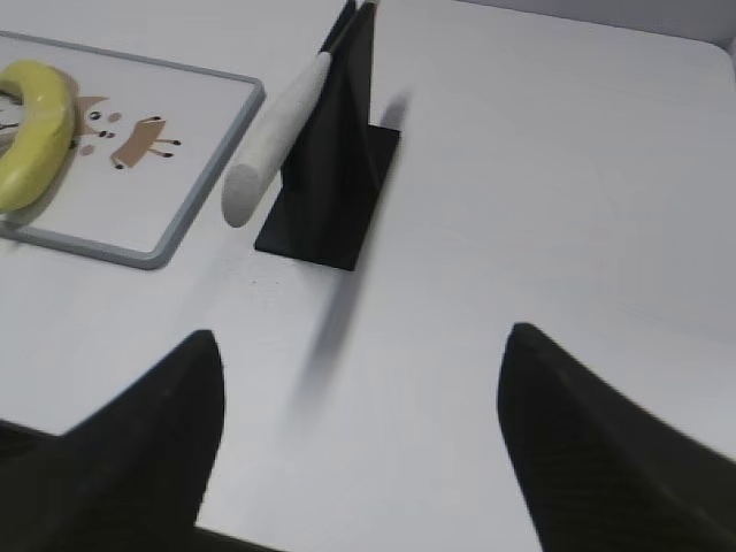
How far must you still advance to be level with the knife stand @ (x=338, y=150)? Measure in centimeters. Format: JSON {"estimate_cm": 29}
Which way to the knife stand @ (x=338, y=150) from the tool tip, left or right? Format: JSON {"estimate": "left"}
